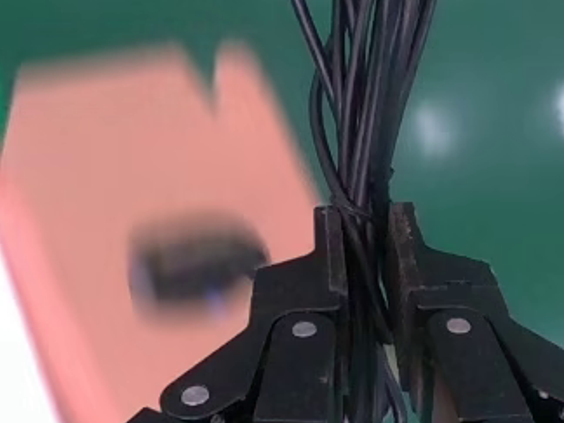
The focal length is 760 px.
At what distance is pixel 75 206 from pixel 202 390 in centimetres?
42.5

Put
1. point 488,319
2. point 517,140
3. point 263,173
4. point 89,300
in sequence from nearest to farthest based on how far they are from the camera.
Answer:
point 488,319 → point 89,300 → point 263,173 → point 517,140

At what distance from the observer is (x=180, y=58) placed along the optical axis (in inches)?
26.70

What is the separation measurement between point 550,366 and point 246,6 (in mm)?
686

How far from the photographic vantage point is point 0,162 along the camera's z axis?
53.3 centimetres

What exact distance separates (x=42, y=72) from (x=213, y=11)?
0.189m

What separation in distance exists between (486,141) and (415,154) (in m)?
0.087

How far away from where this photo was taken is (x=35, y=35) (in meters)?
0.611

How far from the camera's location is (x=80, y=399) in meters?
0.487

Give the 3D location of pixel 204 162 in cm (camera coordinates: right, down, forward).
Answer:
(-5.7, -3.6, 56.7)

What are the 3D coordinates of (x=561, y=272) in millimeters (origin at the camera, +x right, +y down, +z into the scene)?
(260, 57, 694)

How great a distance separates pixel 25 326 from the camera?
0.507 m

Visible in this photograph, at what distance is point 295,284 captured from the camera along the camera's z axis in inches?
5.01

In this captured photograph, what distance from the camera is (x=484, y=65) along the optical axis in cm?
76.3

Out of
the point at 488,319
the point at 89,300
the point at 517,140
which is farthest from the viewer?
the point at 517,140

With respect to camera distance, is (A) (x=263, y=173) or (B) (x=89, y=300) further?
(A) (x=263, y=173)

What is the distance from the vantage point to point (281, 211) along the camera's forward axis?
584 mm

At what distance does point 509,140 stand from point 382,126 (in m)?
0.628

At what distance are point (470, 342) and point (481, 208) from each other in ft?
1.962

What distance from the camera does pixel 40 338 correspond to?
1.649 feet

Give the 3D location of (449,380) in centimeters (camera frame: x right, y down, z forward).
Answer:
(2.2, 2.2, 9.9)

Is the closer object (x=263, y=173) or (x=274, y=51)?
(x=263, y=173)
